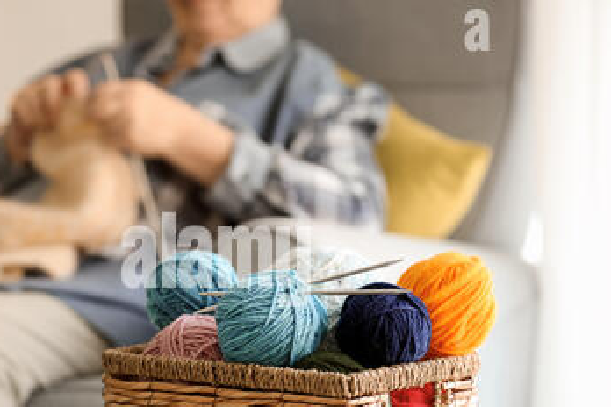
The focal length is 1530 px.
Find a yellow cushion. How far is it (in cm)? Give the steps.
Pixel: (427, 174)
Opposite edges: (343, 69), (455, 227)
Size in pixels = sqrt((455 - 343)^2 + (227 - 69)^2) = 194 px
Physical size ≈ 30.6 cm
Depth = focal length * physical size / size in pixels = 1530 * 30.6 / 194 = 241.3 cm
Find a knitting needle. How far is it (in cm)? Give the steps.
Pixel: (316, 293)
Opposite edges: (195, 311), (406, 290)
Size in pixels = sqrt((406 - 195)^2 + (311 - 290)^2) = 212 px
Physical size ≈ 21.4 cm
Depth = focal length * physical size / size in pixels = 1530 * 21.4 / 212 = 154.4 cm
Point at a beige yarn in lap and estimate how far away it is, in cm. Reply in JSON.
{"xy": [60, 211], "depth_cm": 231.0}
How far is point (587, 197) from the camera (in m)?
2.115
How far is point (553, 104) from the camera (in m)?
2.195
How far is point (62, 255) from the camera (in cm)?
224.1
